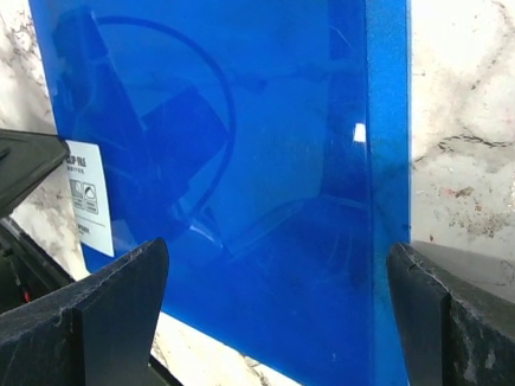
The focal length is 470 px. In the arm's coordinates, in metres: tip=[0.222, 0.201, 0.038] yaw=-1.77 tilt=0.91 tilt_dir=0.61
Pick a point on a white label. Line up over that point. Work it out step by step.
White label: pixel (84, 160)
Where the gripper would land: (332, 229)
Error right in the picture: about -0.198 m
Error up in the picture: about -0.001 m
Picture right, in the arm's axes = (cos(yaw), sin(yaw)) = (cos(-1.77), sin(-1.77)) = (-0.198, -0.980)
Picture up, in the arm's axes = (-sin(yaw), cos(yaw)) = (0.980, -0.198)
Move = error right * picture right + error up * picture up = -0.198 * (-0.198, -0.980) + (-0.001) * (0.980, -0.198) = (0.038, 0.194) m
Goal = tip + move = (0.222, 0.201) + (0.038, 0.194) = (0.260, 0.395) m
Distance to move = sqrt(0.038^2 + 0.194^2) = 0.198 m
Lined up before the move (within 0.02 m)? 0.198 >= 0.02, so no
